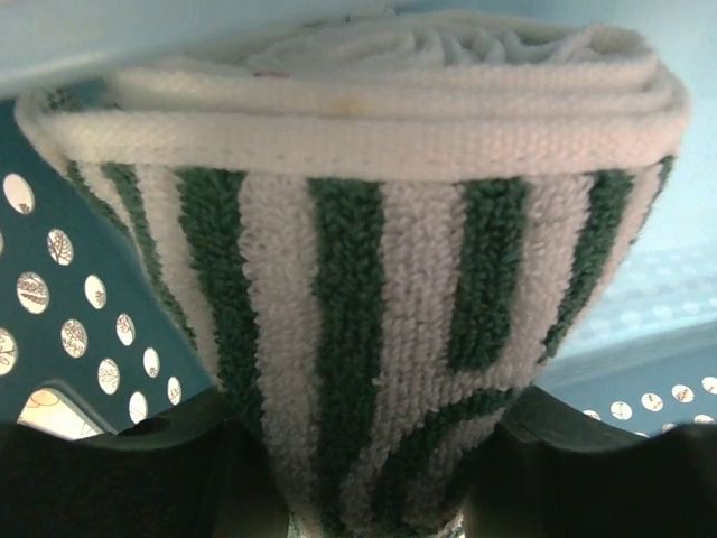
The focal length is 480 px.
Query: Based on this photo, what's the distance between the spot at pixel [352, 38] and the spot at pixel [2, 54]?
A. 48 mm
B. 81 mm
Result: A
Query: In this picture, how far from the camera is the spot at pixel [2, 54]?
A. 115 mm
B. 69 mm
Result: B
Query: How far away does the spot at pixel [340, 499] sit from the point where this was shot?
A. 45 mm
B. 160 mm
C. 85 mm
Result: C
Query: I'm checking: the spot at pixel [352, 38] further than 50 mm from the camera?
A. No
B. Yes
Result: B
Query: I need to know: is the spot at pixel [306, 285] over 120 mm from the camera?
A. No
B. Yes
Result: A
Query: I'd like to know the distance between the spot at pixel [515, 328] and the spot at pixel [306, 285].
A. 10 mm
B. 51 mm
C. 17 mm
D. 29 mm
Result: D
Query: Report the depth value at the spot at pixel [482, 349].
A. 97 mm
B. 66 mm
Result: B
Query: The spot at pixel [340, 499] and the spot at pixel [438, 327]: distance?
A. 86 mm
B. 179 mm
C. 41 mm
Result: C
